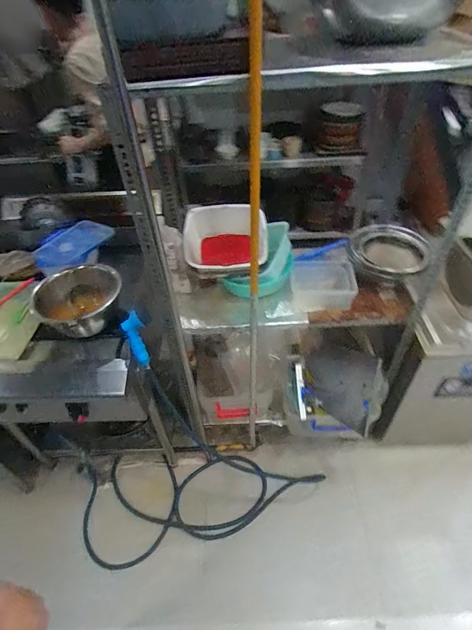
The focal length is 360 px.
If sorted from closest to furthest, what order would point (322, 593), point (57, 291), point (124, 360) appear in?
1. point (124, 360)
2. point (57, 291)
3. point (322, 593)

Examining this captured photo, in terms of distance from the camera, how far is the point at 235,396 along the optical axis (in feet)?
4.878

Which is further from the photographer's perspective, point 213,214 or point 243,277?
point 213,214

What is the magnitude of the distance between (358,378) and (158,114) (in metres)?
1.052

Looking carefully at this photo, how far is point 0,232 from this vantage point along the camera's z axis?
4.657 ft

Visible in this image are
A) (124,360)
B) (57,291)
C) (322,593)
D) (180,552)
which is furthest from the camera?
(180,552)

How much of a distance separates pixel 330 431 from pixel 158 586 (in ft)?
2.712

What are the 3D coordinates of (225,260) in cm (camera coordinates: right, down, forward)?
(-3.1, -16.5, 109.8)

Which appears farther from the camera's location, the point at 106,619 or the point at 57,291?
the point at 106,619

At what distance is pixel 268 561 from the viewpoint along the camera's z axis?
1292 mm

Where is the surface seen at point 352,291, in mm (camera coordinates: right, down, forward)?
(370, -74, 1136)

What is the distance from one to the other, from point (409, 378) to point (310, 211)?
0.665 meters

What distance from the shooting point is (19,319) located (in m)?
1.024

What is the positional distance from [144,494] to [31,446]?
0.500 metres

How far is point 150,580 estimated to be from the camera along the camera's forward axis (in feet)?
4.226

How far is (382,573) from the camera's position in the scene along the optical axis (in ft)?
3.940

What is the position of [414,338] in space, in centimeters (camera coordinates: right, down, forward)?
(59.5, 8.0, 119.6)

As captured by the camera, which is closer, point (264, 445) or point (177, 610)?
point (177, 610)

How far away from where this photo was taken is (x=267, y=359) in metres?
1.522

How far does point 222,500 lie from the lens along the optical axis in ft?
4.544

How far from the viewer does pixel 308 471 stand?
143.0cm

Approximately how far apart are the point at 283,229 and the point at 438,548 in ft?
3.842

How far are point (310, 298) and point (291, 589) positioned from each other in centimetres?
99.2
